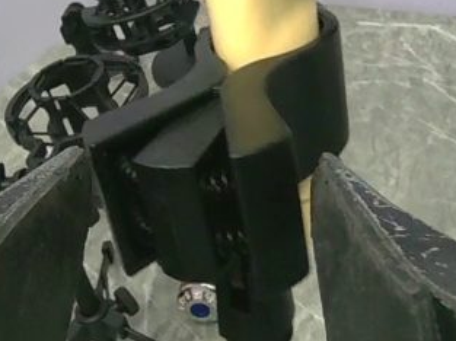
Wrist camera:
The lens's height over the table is 419mm.
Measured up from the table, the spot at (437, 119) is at 0mm.
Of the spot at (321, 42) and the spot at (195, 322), the spot at (321, 42) is higher.
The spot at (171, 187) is 322mm above the table.
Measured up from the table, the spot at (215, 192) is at 320mm.
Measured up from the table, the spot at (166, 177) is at 324mm.
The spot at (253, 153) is 330mm above the table.
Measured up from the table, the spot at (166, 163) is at 327mm.
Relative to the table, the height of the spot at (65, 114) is 191mm.
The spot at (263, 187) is 322mm above the table.
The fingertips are 320mm off the table.
